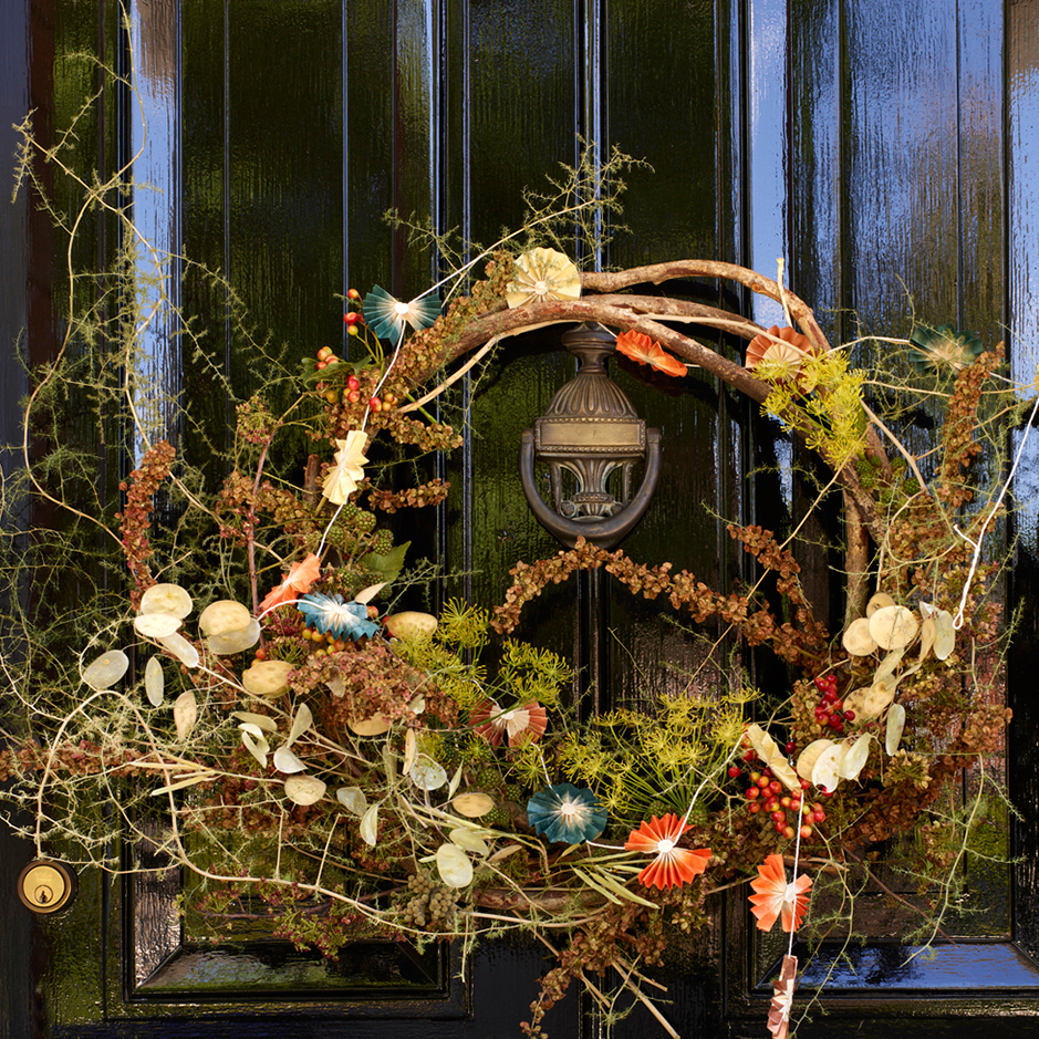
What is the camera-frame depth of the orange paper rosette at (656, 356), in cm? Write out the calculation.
Edge pixels: (616, 337), (687, 369)
True size across the view ≈ 8.9 cm
Size in the image = sqrt((687 - 616)^2 + (369 - 337)^2) = 78 px
Focal length ≈ 1130 px
Distance = focal length * true size / size in the image = 1130 * 8.9 / 78 = 128.9 cm
